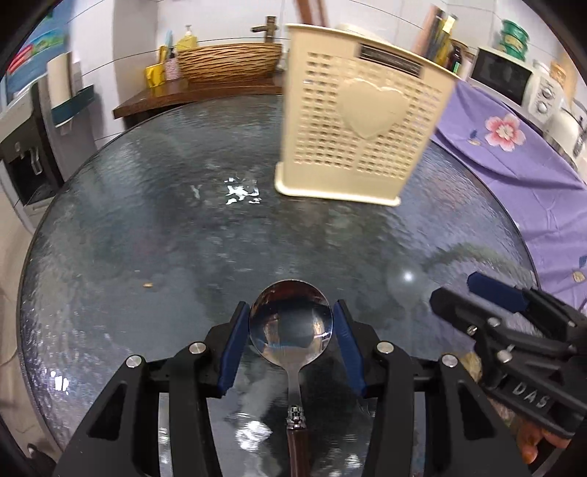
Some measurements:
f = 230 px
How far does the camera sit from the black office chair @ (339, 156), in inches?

I can't see the black office chair here.

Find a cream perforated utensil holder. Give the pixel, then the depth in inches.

(358, 117), 5.9 inches

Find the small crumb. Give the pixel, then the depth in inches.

(148, 285), 5.5 inches

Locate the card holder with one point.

I'd need a view that shows the card holder, and this one doesn't.

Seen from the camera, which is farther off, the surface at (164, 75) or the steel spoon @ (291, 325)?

That's the surface at (164, 75).

